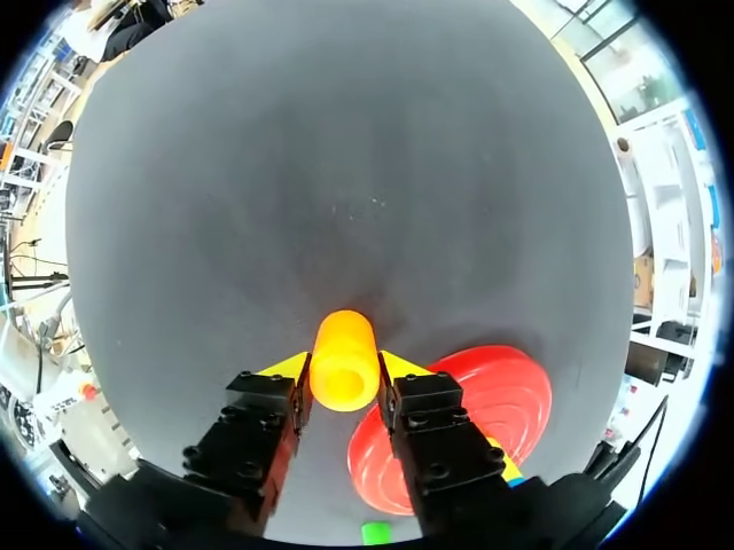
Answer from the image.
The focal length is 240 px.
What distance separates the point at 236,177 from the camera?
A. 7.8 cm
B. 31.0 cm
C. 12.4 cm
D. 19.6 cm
C
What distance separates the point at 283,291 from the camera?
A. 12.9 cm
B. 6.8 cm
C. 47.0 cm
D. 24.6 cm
A
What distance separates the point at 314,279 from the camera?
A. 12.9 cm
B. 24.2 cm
A
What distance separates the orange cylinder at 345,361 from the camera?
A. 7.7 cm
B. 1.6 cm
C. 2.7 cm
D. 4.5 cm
A
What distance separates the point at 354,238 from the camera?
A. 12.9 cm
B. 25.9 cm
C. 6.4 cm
A
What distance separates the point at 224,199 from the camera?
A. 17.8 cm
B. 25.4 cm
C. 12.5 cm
C
